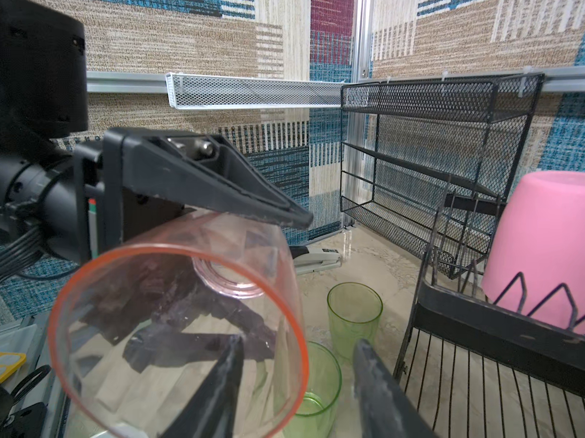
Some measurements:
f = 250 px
Seen from the camera, the point at (290, 29) lies at a depth of 557 mm.
In this image, the depth of the point at (461, 64) is roughly 473 mm.
Measured from the camera, the point at (25, 301) is 490 mm away.
